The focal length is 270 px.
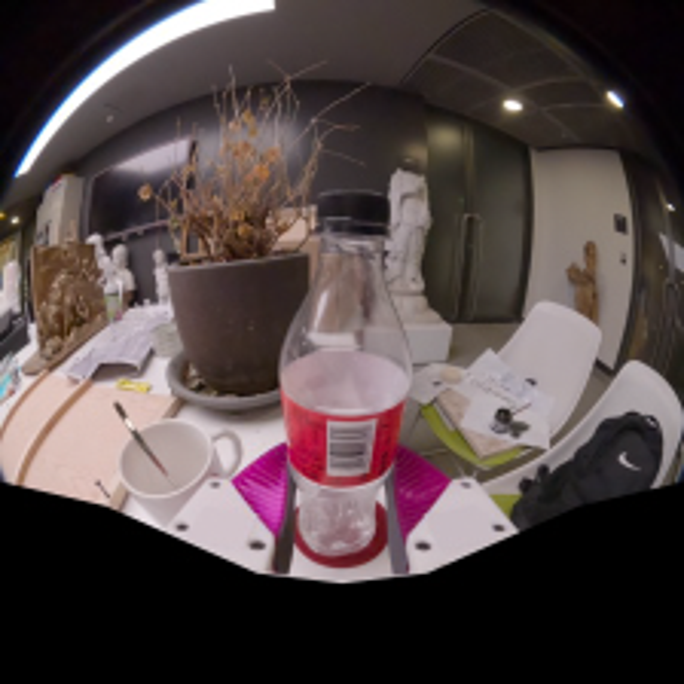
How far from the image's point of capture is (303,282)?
370mm

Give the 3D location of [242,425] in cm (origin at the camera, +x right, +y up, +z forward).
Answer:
(-13.3, -11.2, 32.1)

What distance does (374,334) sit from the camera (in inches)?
3.35

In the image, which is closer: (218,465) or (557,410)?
(218,465)

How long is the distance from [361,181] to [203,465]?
2.57 m

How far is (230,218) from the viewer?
31.9 centimetres

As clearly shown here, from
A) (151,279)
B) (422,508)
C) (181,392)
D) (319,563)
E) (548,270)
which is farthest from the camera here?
(548,270)

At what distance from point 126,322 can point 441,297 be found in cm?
288.8

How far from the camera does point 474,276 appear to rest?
2.80m

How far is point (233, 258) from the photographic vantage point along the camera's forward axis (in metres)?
0.33

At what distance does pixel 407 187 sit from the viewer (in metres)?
1.77

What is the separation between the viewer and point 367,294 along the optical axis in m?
0.09

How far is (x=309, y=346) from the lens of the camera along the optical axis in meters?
0.09

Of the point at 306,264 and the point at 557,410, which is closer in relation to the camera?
the point at 306,264

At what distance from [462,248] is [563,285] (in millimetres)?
1505

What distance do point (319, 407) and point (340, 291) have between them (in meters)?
0.04

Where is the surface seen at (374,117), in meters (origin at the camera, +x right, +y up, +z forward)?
(0.302, 2.215, 1.922)

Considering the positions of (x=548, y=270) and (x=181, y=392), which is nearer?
(x=181, y=392)

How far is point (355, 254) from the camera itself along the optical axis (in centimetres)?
8.2

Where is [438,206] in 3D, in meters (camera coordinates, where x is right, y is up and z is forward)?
(1.003, 1.427, 2.450)

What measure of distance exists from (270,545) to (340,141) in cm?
273.4

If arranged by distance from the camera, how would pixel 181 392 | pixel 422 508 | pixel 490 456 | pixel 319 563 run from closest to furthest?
pixel 422 508, pixel 319 563, pixel 181 392, pixel 490 456

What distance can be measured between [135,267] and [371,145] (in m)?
2.66
